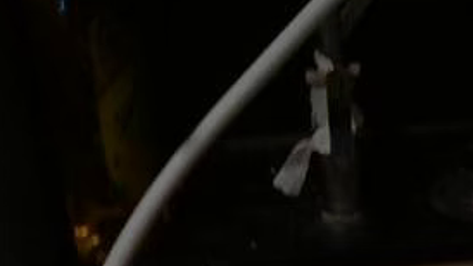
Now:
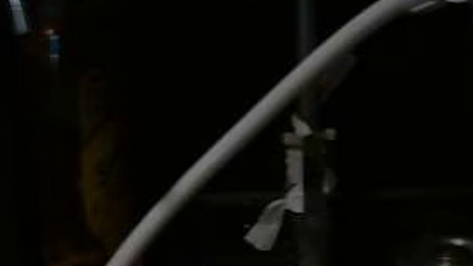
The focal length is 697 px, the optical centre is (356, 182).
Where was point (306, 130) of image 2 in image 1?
[329, 66]
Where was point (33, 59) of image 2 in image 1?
[38, 4]
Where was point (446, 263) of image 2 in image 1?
out of view
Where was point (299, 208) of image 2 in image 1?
[326, 148]
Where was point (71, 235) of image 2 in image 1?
[94, 189]
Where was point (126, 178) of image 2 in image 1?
[146, 127]
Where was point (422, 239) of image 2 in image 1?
[455, 175]
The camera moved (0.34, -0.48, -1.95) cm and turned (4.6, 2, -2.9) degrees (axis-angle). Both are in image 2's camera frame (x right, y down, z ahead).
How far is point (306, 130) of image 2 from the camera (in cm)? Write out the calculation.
In image 1: (329, 66)
Lens distortion: small
Corrected for the turn = (329, 66) rotated by (-4.6, -2, 2.9) degrees = (309, 121)
Shift in y = 121 - 130 = -9 px, too small to triangulate
Depth ~ 46.6 cm
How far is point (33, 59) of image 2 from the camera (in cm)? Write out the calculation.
In image 1: (38, 4)
Lens distortion: small
Corrected for the turn = (38, 4) rotated by (-4.6, -2, 2.9) degrees = (22, 44)
Shift in y = 44 - 59 = -15 px
Pixels from centre = 44 - 182 = -138 px
Depth = (focal length * move down - pixels from centre * move ahead) / shift = (697 * (-0.48) - (-138) * (-1.95)) / (-15) = (-334.56 - 269.1) / (-15) = -603.66 / (-15) = 40.2 cm
